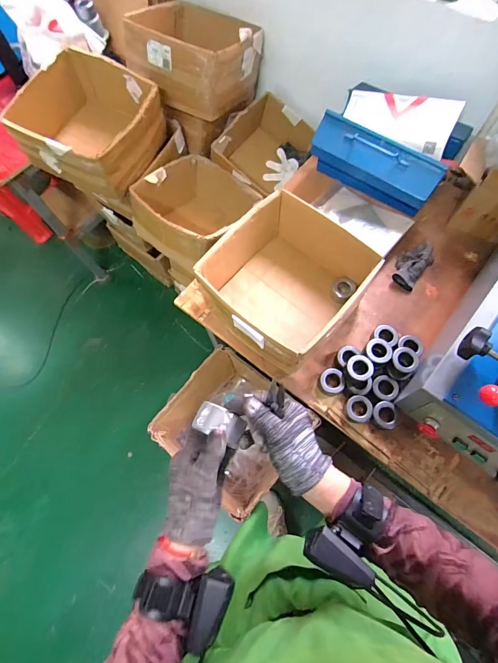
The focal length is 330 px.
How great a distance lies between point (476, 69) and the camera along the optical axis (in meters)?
0.778

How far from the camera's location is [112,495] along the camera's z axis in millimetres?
1379

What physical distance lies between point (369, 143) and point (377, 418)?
2.243 ft

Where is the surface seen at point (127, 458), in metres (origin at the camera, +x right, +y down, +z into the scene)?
(-0.513, 0.537, 1.406)

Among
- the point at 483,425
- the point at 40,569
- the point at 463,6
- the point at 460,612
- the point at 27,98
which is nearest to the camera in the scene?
the point at 460,612

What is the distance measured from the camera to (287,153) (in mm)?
1257

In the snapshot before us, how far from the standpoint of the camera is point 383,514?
340 millimetres

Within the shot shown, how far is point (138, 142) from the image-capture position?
0.949 meters

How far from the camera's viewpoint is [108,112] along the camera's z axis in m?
1.096

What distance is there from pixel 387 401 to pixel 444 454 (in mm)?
179

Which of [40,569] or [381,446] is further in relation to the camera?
[40,569]

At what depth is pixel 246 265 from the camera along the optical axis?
3.032ft

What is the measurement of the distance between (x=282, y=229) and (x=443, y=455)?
0.686 metres

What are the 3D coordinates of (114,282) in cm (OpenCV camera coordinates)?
(-66.1, -24.1, 164.1)

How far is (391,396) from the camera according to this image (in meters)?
0.778

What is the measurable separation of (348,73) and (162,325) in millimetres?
1167

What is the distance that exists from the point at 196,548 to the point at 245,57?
1.237 metres

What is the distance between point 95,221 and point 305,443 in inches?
53.99

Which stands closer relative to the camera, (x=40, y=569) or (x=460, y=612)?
(x=460, y=612)

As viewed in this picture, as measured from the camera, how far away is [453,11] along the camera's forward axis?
2.405 ft

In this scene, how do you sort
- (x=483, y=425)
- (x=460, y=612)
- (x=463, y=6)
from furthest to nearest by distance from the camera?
(x=463, y=6), (x=483, y=425), (x=460, y=612)

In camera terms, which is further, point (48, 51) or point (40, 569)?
point (40, 569)

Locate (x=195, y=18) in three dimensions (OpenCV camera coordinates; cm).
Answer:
(-17.6, -104.1, 110.4)
